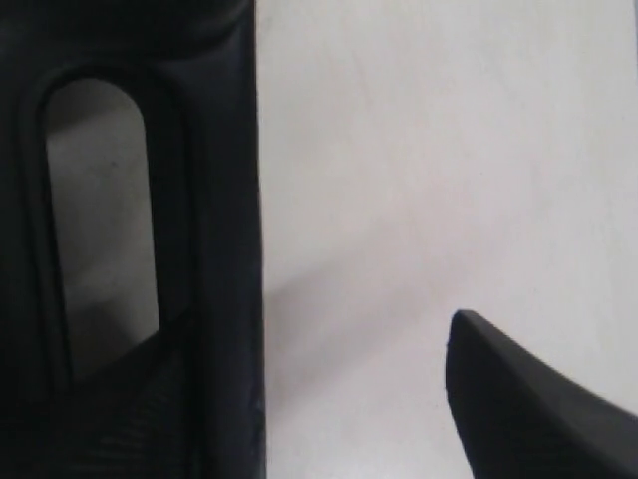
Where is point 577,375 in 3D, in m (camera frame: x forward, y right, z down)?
(0.338, 0.177, 0.106)

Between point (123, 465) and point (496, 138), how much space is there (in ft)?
0.739

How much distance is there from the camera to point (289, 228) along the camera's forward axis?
7.75 inches

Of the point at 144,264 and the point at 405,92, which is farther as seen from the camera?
the point at 405,92

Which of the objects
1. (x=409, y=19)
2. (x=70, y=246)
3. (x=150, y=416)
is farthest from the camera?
(x=409, y=19)

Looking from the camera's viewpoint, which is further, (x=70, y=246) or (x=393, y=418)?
(x=393, y=418)

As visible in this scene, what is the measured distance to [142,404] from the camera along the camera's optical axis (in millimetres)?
76

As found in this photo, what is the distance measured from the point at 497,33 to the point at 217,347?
0.199 meters

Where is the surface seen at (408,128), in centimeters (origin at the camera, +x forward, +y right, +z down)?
(21.6, 4.0, -4.0)

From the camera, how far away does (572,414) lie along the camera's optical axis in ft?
0.238

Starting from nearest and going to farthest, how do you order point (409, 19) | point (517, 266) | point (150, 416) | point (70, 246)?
point (150, 416), point (70, 246), point (409, 19), point (517, 266)

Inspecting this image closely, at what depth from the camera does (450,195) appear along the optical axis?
0.781 feet

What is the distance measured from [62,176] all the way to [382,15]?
5.22 inches

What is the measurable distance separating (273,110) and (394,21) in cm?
6.4

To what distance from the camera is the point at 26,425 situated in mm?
64

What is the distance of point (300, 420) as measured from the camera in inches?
8.64

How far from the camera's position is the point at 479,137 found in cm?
24.0

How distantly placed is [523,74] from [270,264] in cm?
16.0

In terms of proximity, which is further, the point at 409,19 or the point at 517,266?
the point at 517,266

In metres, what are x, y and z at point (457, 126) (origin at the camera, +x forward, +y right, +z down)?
(0.231, 0.065, -0.044)

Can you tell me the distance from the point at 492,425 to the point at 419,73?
0.517 ft

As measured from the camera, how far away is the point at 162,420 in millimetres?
86

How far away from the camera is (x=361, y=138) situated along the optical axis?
0.205 metres
